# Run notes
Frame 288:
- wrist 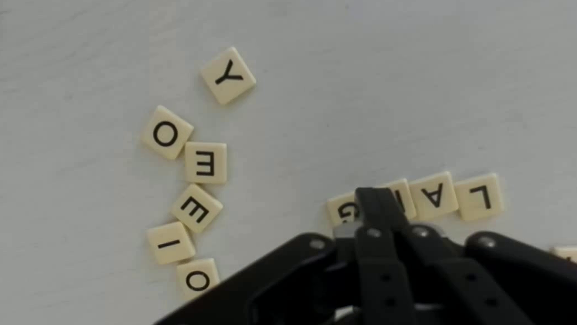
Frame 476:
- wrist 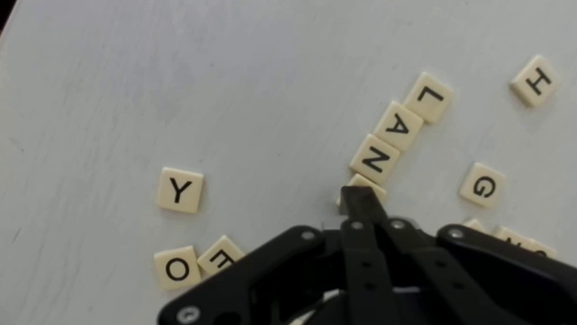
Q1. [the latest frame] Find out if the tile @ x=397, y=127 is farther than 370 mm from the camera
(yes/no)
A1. No

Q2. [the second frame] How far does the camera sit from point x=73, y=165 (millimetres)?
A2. That's 159 mm.

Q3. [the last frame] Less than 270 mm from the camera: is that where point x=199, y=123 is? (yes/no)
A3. Yes

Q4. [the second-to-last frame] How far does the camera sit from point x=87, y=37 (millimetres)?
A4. 181 mm or so.

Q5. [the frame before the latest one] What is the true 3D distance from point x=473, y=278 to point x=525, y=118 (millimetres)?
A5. Approximately 111 mm.

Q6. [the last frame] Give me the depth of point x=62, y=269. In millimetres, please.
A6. 166 mm from the camera.

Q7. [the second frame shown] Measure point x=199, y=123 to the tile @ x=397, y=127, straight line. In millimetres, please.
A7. I get 94 mm.

